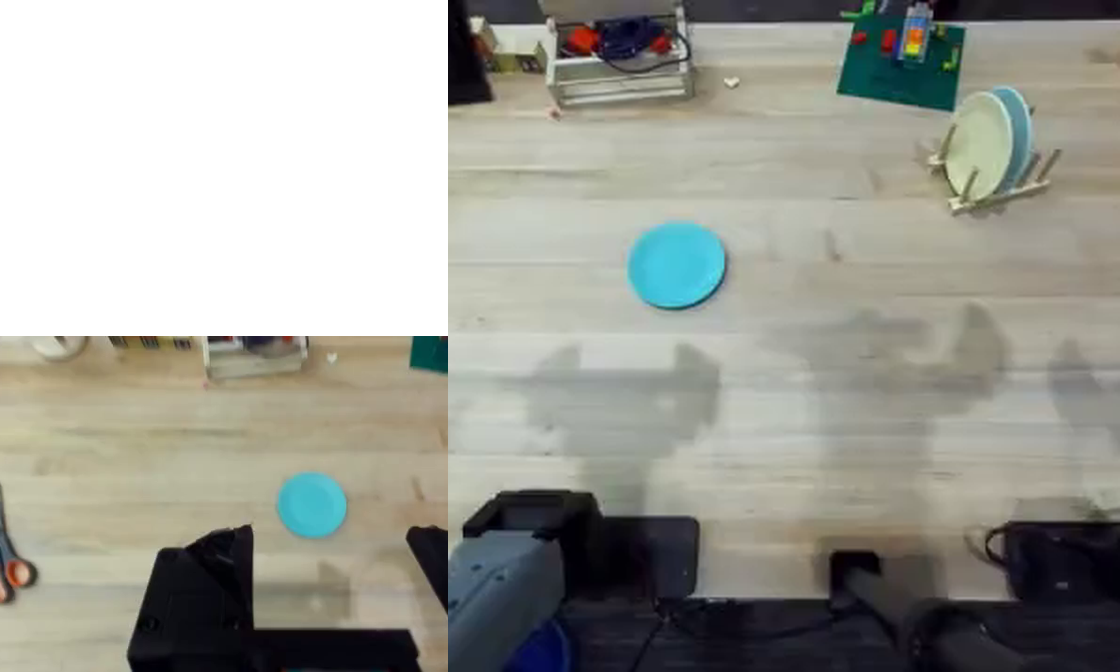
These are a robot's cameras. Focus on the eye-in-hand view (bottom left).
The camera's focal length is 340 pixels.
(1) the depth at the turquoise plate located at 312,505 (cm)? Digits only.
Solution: 57.7
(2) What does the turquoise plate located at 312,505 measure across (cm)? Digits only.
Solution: 11.5
